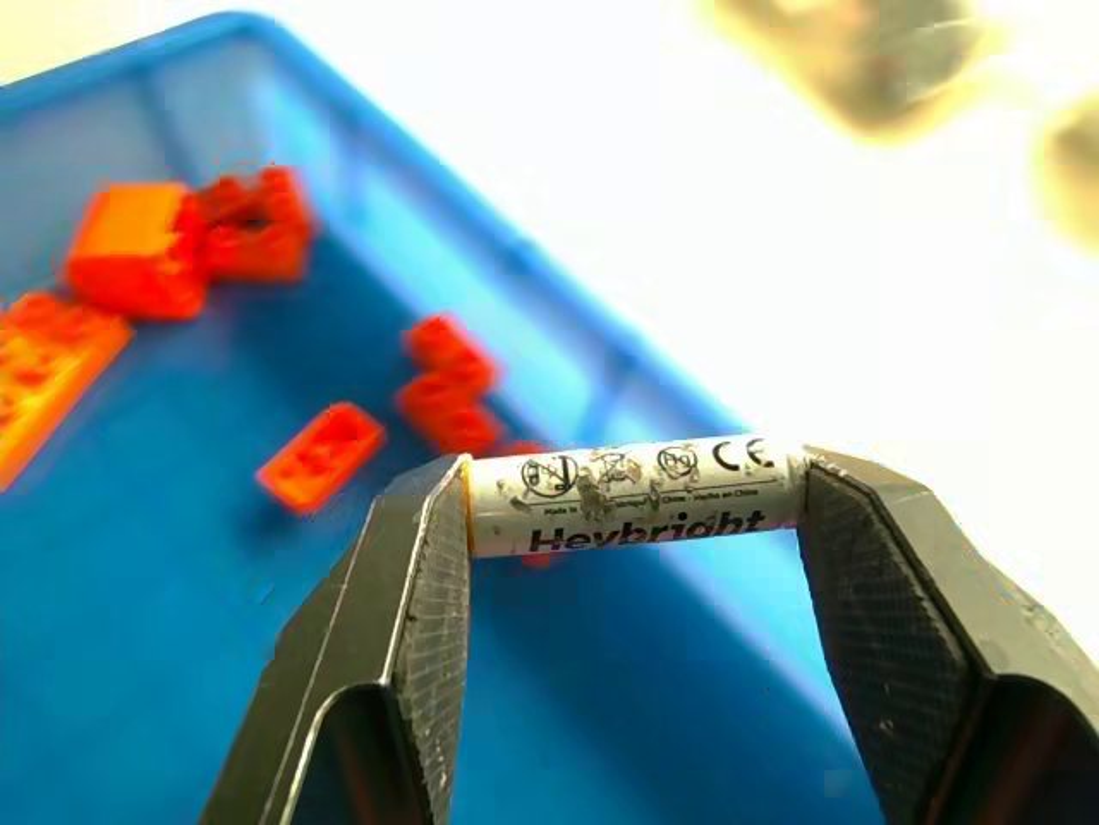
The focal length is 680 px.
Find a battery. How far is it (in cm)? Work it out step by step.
Location: (704, 488)
Opposite edges: (469, 510), (802, 480)
Span in the image = √((802 − 469)² + (510 − 480)²) = 334 px
True span ≈ 4.7 cm
Depth = focal length × true span / span in the image = 680 × 4.7 / 334 = 9.6 cm
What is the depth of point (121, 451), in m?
0.186
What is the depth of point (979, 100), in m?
0.323
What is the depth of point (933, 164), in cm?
30.2
